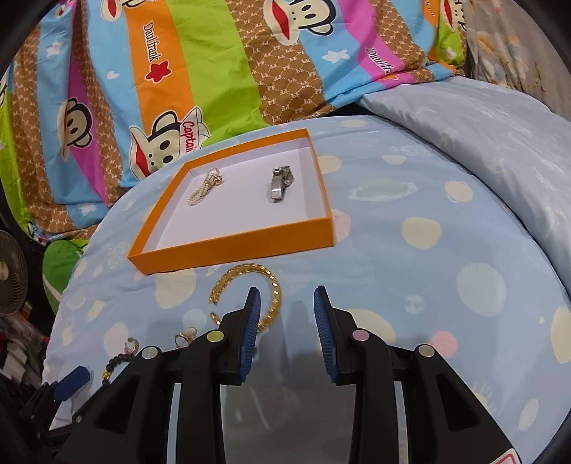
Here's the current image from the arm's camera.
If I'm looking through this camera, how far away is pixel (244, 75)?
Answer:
15.5 in
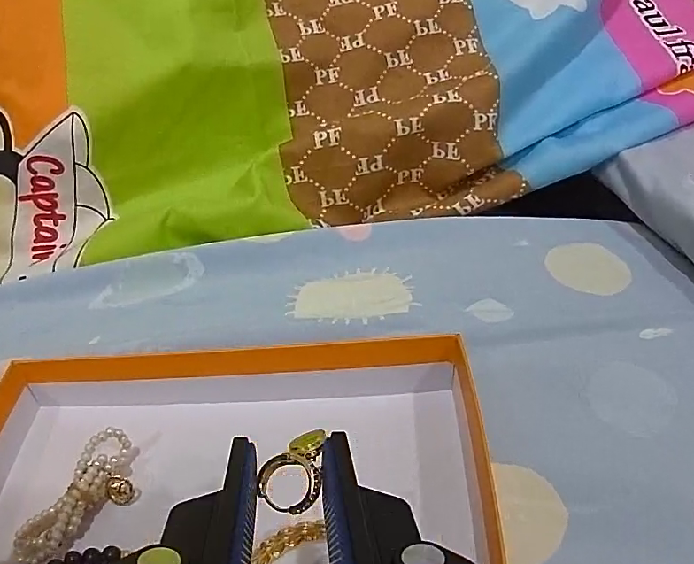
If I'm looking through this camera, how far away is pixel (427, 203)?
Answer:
14.0 in
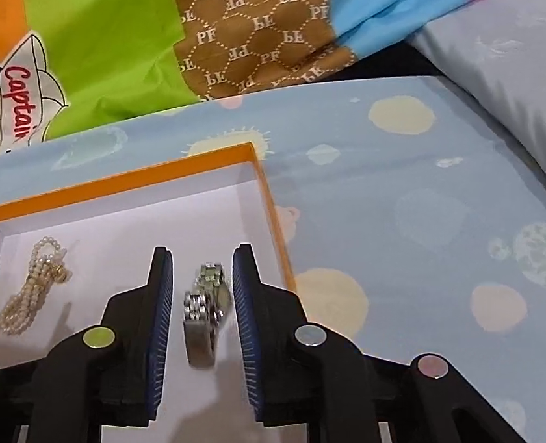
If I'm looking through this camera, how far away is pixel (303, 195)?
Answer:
10.0 in
